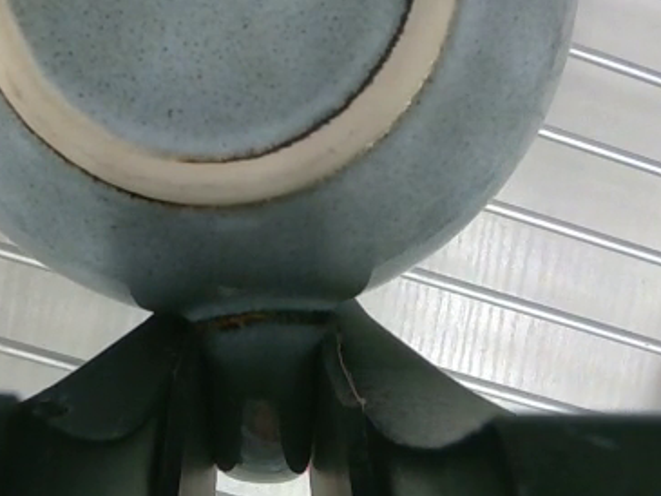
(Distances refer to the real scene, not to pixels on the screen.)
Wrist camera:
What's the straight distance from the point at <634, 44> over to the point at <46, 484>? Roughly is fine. 0.25 m
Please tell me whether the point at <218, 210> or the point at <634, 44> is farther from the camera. the point at <634, 44>
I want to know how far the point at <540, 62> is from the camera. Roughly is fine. 0.09 m
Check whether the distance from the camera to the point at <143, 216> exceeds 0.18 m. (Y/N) N
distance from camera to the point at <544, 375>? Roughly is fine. 0.25 m
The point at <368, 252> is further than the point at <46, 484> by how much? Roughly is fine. 0.06 m
